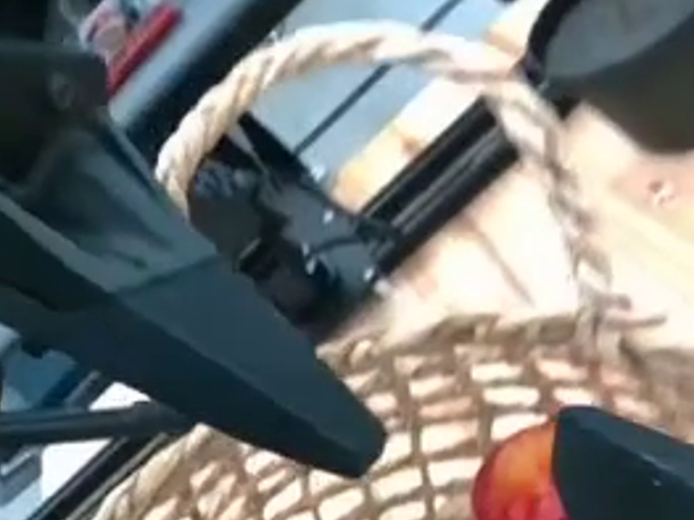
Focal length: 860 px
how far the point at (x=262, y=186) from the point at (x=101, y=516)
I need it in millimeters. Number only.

503

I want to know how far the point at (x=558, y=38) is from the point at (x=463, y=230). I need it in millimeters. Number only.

156

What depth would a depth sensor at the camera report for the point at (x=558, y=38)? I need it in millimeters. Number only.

593

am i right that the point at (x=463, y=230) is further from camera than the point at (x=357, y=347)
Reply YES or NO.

YES

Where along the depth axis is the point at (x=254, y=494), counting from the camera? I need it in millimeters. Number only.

360

